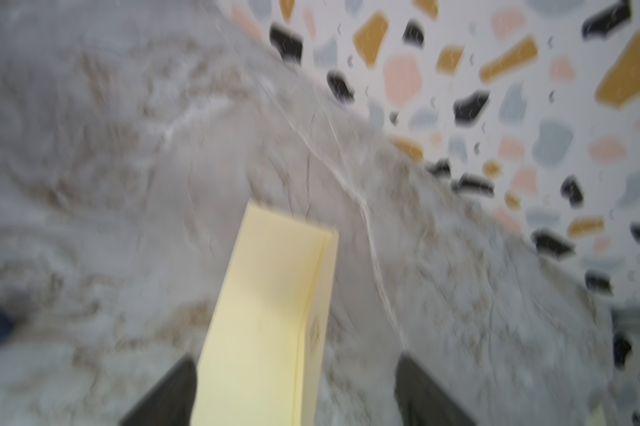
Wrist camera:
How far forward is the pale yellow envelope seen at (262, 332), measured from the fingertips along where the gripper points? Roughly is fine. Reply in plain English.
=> Something like 11 centimeters.
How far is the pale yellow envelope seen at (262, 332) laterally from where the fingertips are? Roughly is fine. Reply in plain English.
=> Probably 3 centimeters to the left.
